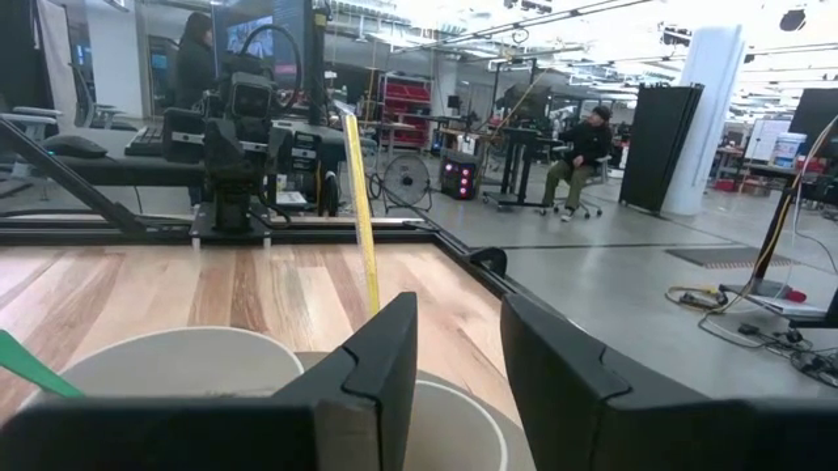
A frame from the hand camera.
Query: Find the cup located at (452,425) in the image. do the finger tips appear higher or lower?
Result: Higher.
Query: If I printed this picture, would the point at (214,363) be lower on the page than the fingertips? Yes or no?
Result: Yes.
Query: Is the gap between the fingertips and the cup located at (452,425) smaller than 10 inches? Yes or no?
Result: Yes.
